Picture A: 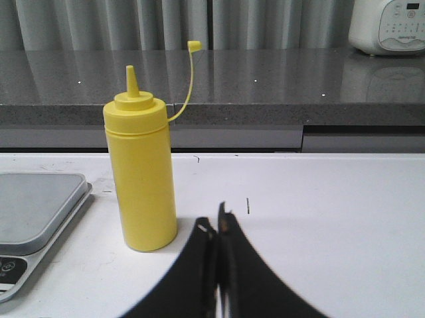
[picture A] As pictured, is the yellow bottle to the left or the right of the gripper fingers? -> left
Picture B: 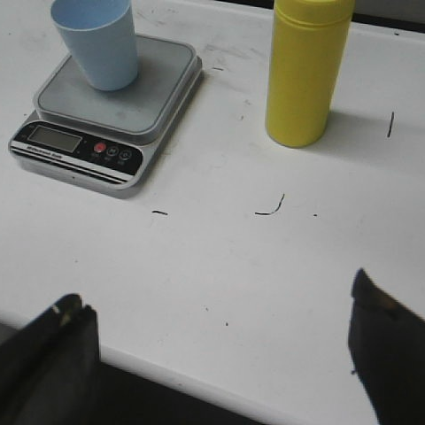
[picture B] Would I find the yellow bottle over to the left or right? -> right
